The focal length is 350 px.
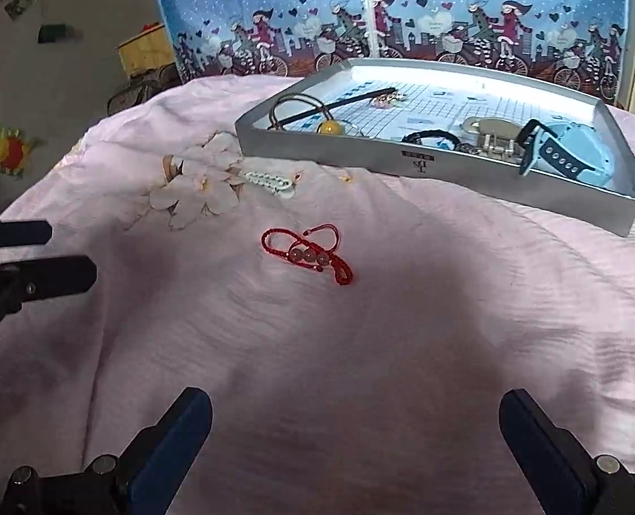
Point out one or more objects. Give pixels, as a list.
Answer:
- red cord bracelet (308, 254)

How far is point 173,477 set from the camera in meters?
0.07

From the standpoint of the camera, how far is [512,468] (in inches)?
3.72

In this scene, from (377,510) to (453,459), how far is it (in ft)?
0.11

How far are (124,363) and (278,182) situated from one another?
0.600 ft

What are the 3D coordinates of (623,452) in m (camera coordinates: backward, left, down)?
(-0.079, -0.122, 0.076)

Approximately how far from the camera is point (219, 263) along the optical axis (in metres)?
0.22

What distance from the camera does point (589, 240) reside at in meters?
0.17

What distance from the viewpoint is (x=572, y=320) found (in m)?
0.13

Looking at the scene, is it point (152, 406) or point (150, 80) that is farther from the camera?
point (150, 80)

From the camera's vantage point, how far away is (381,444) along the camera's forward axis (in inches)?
4.48

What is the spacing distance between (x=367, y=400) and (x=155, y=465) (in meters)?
0.09

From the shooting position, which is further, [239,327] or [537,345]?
[239,327]

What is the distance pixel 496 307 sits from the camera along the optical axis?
0.15 m

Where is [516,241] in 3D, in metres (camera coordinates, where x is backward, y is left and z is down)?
(-0.178, -0.116, -0.012)

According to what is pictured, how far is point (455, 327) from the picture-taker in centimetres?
14.9

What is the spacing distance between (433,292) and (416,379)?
5.1 cm

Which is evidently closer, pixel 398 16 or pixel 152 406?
pixel 152 406
